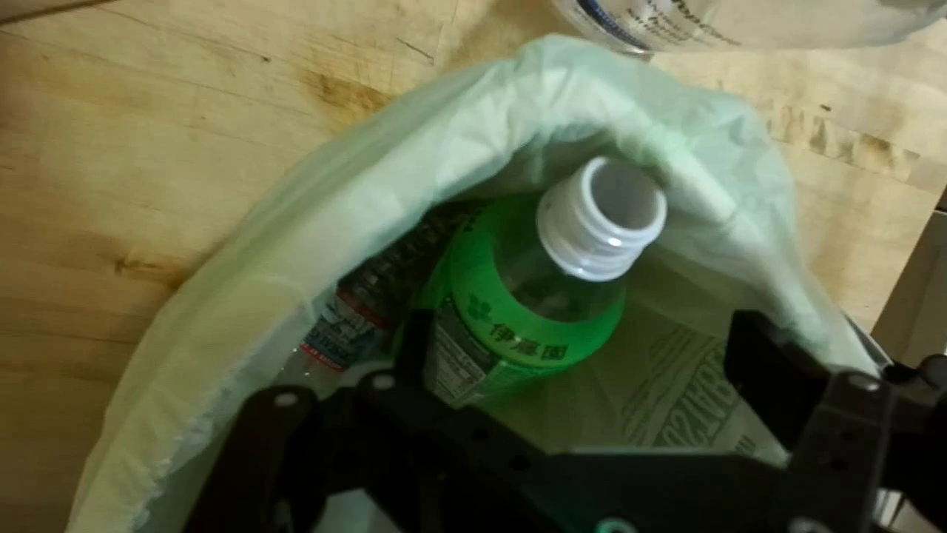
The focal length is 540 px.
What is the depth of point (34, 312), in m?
0.309
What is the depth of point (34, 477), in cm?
34.0
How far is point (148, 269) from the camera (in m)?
0.316
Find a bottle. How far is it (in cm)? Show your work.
Position in the image: (524, 289)
Endpoints: (506, 198), (575, 363)
Span in pixels = √((575 - 506)² + (363 - 198)²) = 179 px
True span ≈ 5.9 cm
Distance = focal length × true span / span in pixels = 540 × 5.9 / 179 = 17.8 cm
